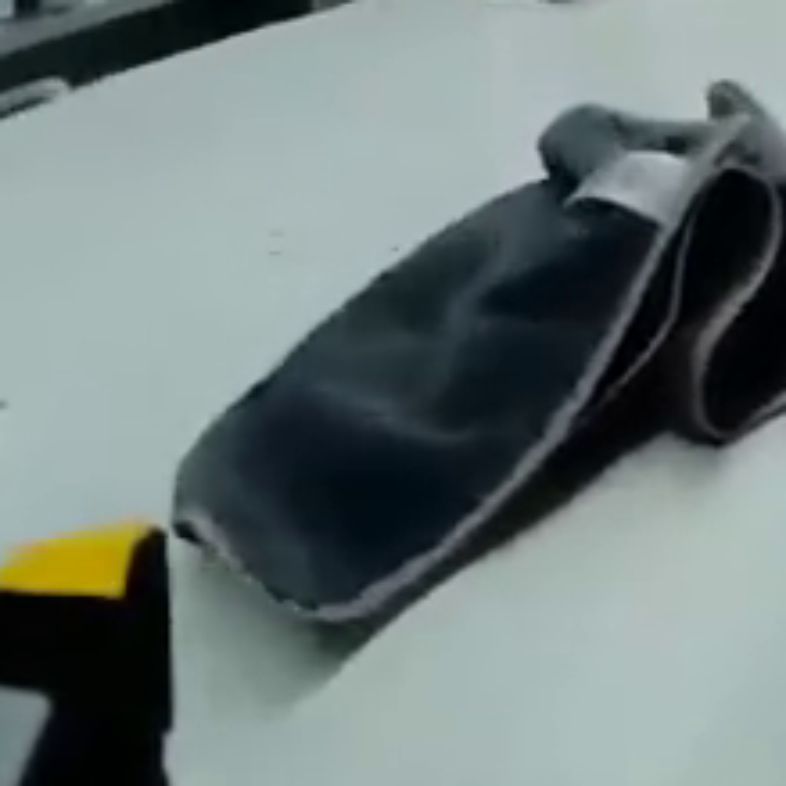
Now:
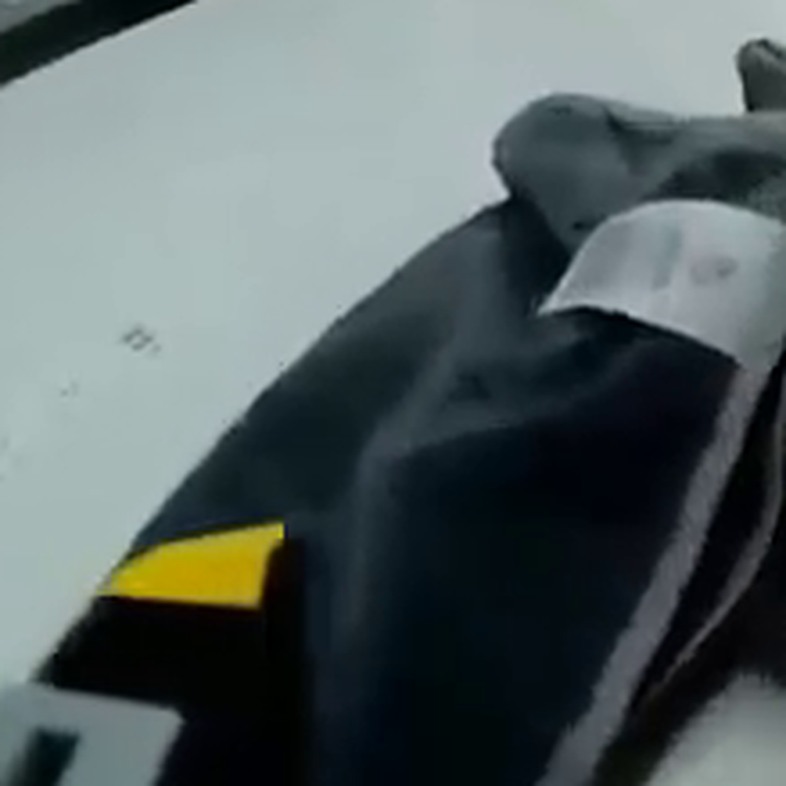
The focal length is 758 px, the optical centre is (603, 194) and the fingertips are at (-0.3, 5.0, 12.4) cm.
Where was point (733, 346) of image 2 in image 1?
[660, 215]
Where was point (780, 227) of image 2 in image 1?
[688, 164]
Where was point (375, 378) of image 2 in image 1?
[458, 266]
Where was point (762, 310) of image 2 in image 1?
[674, 201]
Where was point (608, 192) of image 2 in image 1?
[605, 157]
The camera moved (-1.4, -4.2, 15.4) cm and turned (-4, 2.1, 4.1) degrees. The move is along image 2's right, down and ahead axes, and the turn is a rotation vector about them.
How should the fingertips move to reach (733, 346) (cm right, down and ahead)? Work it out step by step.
Match in image 1: (660, 215)
Lens distortion: small
Without the rotation = (660, 215) rotated by (4, -2.1, -4.1) degrees = (632, 159)
Parallax in y = 159 - 346 = -187 px
Pixels from centre = 159 - 194 = -35 px
Depth = (focal length · move down - pixels from centre · move ahead) / parallax = (758 · (-4.2) - (-35) · 15.4) / (-187) = (-3183.6 - (-539)) / (-187) = -2644.6 / (-187) = 14.1 cm
Right of the camera = (x - centre x) · depth / focal length = (733 - 603) · 14.1 / 758 = 2.4 cm
Down from the camera = (y - centre y) · depth / focal length = (346 - 194) · 14.1 / 758 = 2.8 cm
Offset = (right, down, depth) - fingertips = (2.4, 2.8, 14.1) - (-0.3, 5.0, 12.4) = (2.7, -2.2, 1.7) cm
Between the fingers? no
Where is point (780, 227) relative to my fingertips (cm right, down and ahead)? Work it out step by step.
Match in image 1: (688, 164)
Lens distortion: small
Without the rotation = (688, 164) rotated by (4, -2.1, -4.1) degrees = (656, 106)
Parallax in x = 656 - 780 = -124 px
Pixels from centre = 656 - 603 = 53 px
Depth = (focal length · move right - pixels from centre · move ahead) / parallax = (758 · (-1.4) - 53 · 15.4) / (-124) = (-1061.2 - 816.2) / (-124) = -1877.4 / (-124) = 15.1 cm
Right of the camera = (x - centre x) · depth / focal length = (780 - 603) · 15.1 / 758 = 3.5 cm
Down from the camera = (y - centre y) · depth / focal length = (227 - 194) · 15.1 / 758 = 0.7 cm
Offset = (right, down, depth) - fingertips = (3.5, 0.7, 15.1) - (-0.3, 5.0, 12.4) = (3.8, -4.3, 2.7) cm
Between the fingers? no
